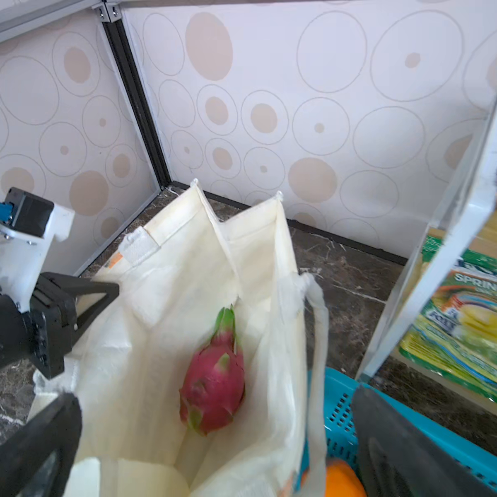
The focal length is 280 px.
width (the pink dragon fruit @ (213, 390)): 7.7 cm
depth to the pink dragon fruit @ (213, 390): 36.2 cm
